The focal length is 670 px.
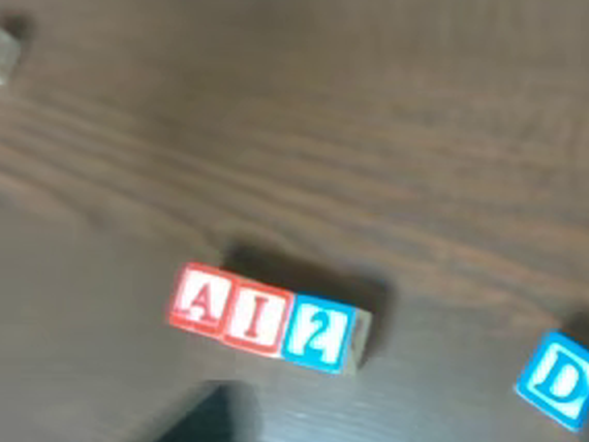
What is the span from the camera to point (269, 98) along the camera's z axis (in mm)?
382

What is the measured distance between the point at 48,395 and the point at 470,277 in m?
0.237

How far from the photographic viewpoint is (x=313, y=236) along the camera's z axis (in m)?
0.353

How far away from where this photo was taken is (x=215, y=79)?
15.68 inches

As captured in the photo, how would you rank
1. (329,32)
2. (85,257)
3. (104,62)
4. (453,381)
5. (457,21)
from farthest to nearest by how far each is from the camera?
(104,62) > (85,257) > (329,32) > (457,21) > (453,381)

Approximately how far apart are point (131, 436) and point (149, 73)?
0.205m

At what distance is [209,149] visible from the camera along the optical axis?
0.389 metres

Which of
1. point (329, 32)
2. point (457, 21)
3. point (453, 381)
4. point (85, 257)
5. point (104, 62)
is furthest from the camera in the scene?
point (104, 62)

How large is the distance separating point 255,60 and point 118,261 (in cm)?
13.6

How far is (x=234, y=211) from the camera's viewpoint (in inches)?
14.72

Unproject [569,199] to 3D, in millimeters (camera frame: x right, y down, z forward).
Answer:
(132, -10, 305)

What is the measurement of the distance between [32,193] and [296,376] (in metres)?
0.203

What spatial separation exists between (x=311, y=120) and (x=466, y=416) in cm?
17.3

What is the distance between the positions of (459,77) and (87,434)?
27.0cm

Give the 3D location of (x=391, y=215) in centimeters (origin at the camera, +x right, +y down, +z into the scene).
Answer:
(5.0, -0.3, 33.9)

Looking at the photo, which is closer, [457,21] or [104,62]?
[457,21]

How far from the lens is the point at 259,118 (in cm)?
38.1

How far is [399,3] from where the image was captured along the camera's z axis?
0.364 meters

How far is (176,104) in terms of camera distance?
1.327ft

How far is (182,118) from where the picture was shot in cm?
40.1

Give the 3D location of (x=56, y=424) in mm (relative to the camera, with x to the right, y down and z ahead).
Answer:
(-123, 107, 387)

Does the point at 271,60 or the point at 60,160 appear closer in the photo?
the point at 271,60

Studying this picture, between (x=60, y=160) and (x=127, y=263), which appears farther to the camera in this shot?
(x=60, y=160)
